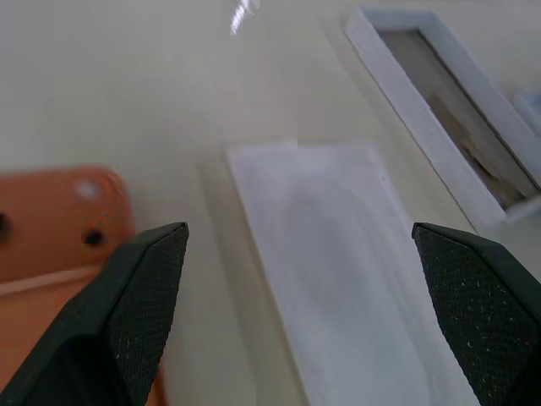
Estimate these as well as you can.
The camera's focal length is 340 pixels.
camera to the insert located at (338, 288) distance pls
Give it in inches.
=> around 6.8 inches
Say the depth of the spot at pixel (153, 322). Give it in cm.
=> around 7.4 centimetres
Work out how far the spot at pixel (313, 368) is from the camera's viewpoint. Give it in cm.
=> around 15.0 centimetres
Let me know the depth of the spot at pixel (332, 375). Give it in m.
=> around 0.151 metres
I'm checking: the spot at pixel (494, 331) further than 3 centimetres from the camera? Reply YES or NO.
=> YES
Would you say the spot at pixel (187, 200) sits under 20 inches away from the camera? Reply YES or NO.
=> YES
